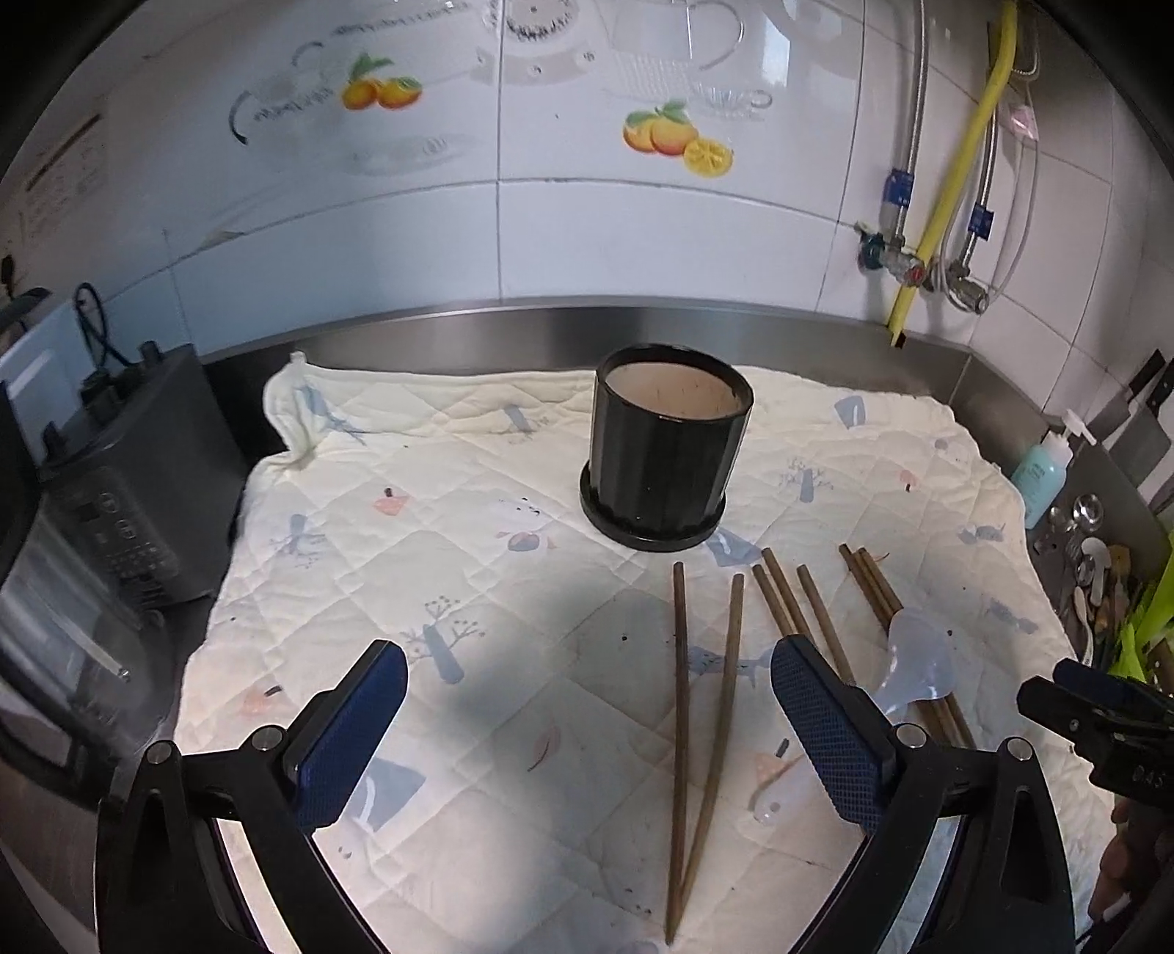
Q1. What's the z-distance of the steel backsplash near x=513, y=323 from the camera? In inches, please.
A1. 14.1 in.

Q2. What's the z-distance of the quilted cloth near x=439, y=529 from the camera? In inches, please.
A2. 12.7 in.

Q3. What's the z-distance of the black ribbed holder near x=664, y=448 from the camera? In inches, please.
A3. 10.3 in.

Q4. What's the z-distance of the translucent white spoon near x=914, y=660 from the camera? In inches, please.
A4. 9.9 in.

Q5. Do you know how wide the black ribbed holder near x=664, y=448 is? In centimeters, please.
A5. 9.6 cm.

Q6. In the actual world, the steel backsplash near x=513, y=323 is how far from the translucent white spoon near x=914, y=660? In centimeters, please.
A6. 41.6 cm.

